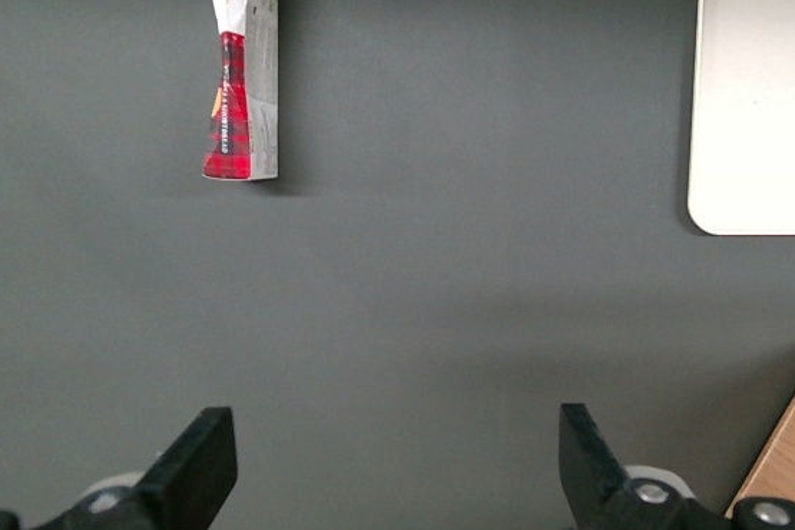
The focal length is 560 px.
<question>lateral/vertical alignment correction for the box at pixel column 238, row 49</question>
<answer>0.149 m to the left; 0.153 m up</answer>
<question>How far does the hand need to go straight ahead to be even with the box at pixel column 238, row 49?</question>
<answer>Approx. 0.328 m</answer>
